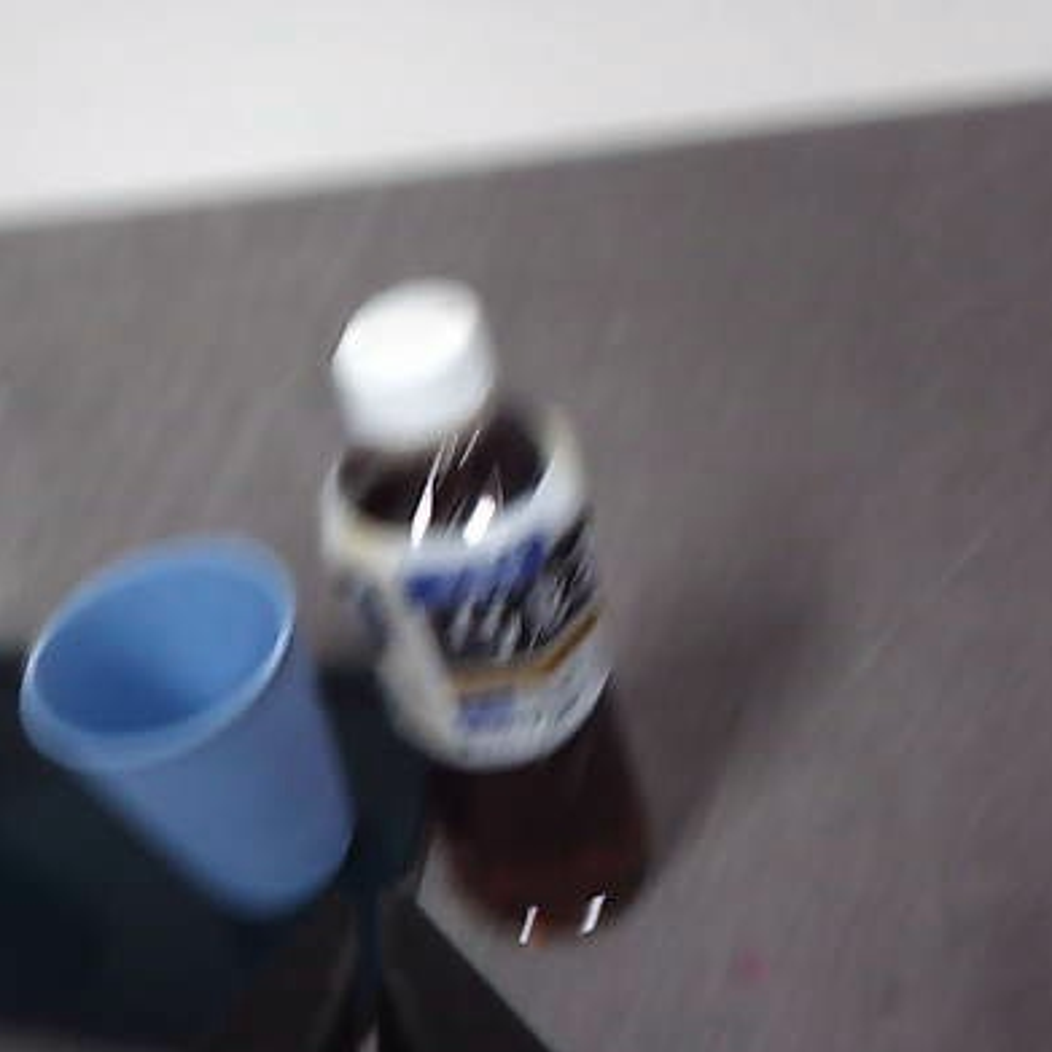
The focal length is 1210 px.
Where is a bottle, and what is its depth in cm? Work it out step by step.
Pixel: (456, 517)
Endpoints: (369, 629), (595, 590)
Span in pixels = sqrt((595 - 369)^2 + (629 - 590)^2) = 229 px
Real span: about 5.1 cm
Distance from the camera = focal length * real span / span in pixels = 1210 * 5.1 / 229 = 26.9 cm
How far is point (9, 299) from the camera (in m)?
0.756
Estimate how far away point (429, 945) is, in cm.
10.8
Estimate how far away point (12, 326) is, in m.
0.732
